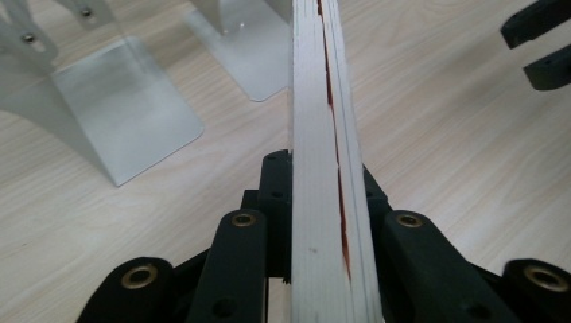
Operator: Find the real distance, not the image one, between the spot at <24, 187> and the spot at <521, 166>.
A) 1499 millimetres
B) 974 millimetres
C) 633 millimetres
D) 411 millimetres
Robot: D) 411 millimetres
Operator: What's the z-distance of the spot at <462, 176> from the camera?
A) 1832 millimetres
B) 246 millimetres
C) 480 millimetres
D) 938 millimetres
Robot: B) 246 millimetres
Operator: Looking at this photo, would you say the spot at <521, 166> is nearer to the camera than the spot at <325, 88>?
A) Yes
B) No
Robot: B) No
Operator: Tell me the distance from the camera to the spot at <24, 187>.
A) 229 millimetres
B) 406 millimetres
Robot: A) 229 millimetres
